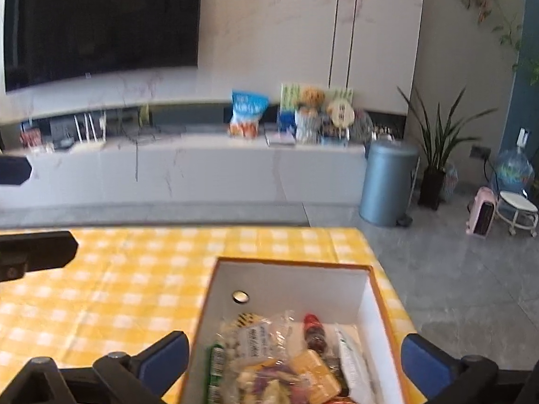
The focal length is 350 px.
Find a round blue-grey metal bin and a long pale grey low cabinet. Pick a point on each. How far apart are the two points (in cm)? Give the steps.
Round blue-grey metal bin: at (386, 183), depth ≈ 163.4 cm
Long pale grey low cabinet: at (189, 172), depth ≈ 170.0 cm
Offset across the image ≈ 97.7 cm
Depth offset = 170.0 - 163.4 = 6.6 cm
Distance = sqrt(offset across the image^2 + depth offset^2) = sqrt(97.7^2 + 6.6^2) = 97.9 cm
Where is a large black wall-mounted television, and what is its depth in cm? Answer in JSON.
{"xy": [101, 16], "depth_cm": 129.9}
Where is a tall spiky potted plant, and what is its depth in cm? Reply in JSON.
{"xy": [434, 146], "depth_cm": 193.8}
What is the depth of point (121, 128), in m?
1.724
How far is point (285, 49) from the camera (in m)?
1.643
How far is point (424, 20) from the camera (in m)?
1.611
